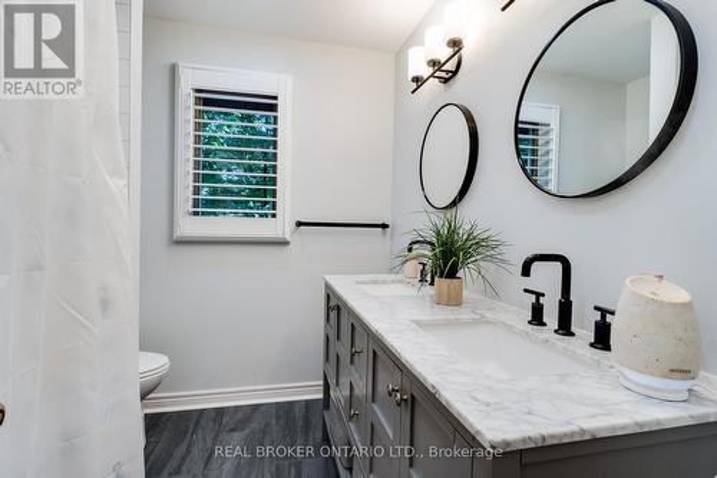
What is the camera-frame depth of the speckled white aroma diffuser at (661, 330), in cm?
61.8
